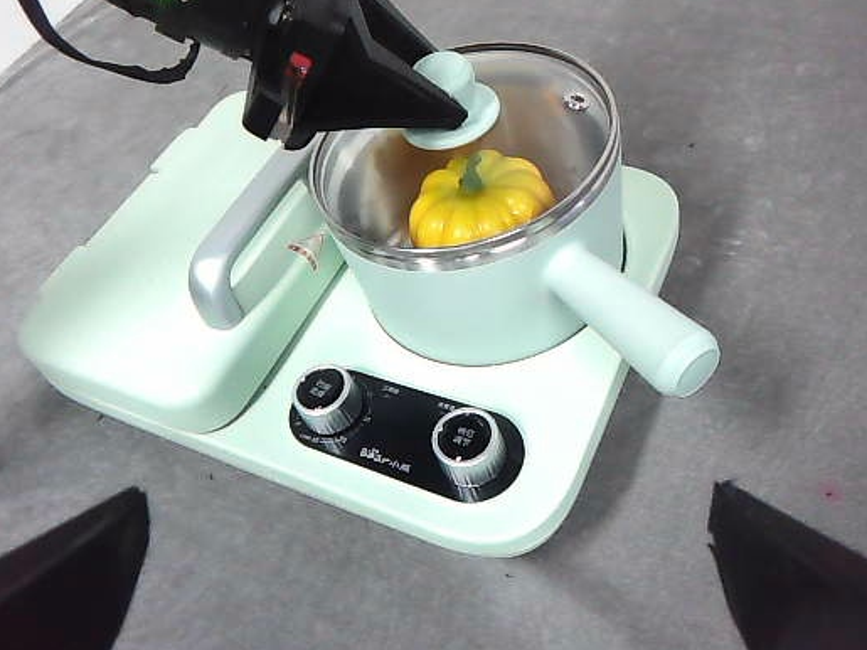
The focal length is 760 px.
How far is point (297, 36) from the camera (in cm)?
31.0
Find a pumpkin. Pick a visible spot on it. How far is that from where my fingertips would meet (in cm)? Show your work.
Where the fingertips would meet: at (433, 511), depth ≈ 12.3 cm
Pumpkin: at (484, 196), depth ≈ 39.2 cm
Ahead = object depth - fingertip depth = 39.2 - 12.3 = 26.9 cm
Right of the fingertips ≈ 2.8 cm
Down from the fingertips ≈ -9.9 cm
Total distance = sqrt(ahead^2 + right^2 + down^2) = sqrt(26.9^2 + 2.8^2 + (-9.9)^2) = 28.8 cm
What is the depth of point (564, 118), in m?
0.392
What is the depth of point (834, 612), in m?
0.089
